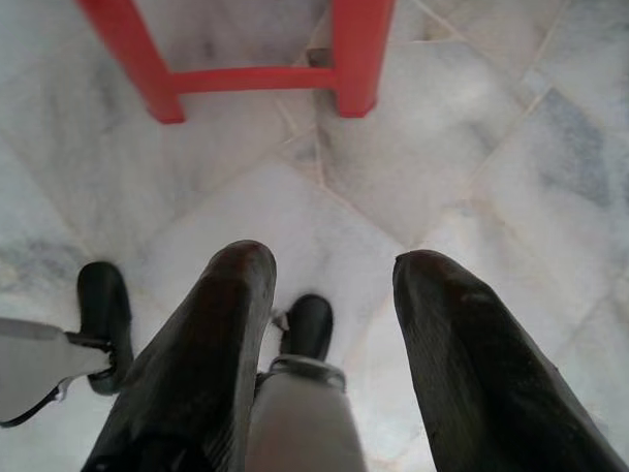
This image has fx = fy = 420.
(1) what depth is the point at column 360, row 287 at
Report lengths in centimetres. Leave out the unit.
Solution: 64.5
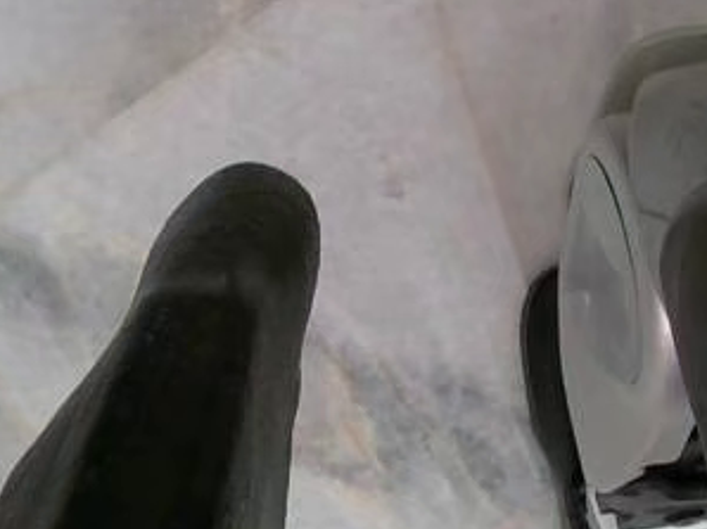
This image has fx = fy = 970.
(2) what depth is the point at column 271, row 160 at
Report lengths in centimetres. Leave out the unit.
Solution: 58.7
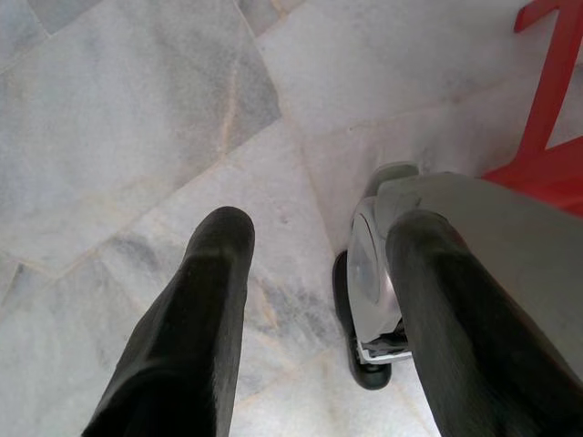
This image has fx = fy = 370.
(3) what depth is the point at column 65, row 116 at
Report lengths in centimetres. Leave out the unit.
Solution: 60.1
